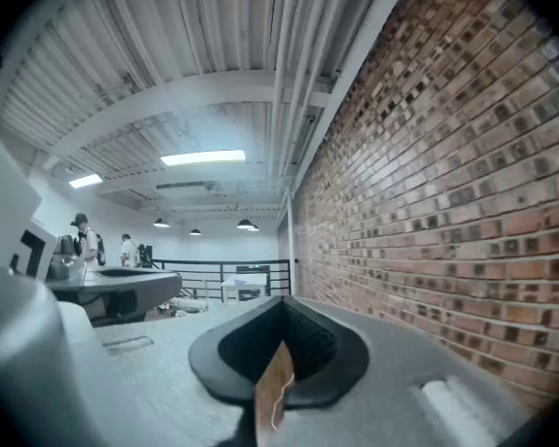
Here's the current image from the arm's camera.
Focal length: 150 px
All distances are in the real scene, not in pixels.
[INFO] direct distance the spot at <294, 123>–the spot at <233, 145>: 1.33 meters
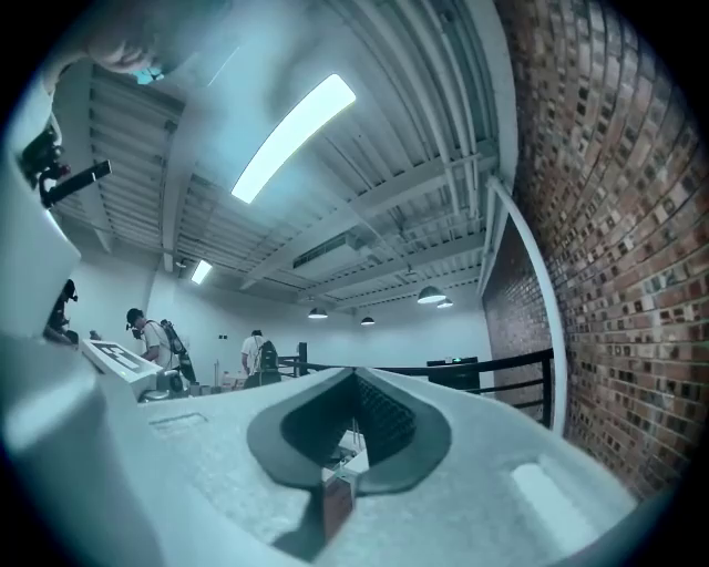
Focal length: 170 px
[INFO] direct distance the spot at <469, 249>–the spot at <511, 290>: 1.10 meters
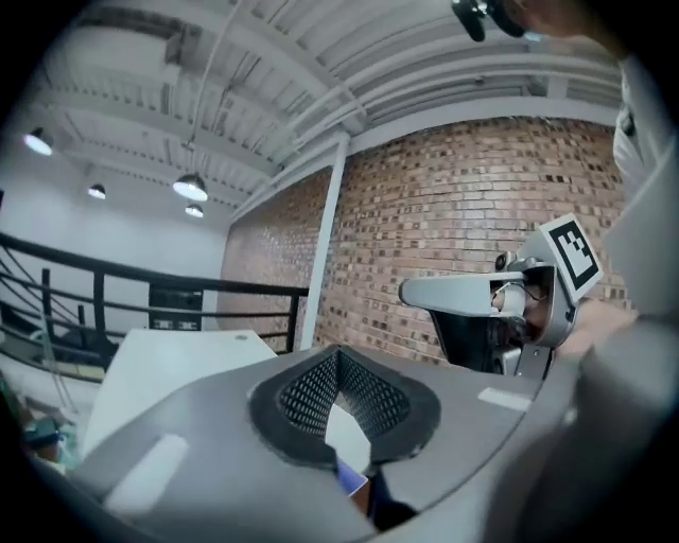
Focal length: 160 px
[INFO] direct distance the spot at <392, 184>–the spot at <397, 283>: 0.75 meters
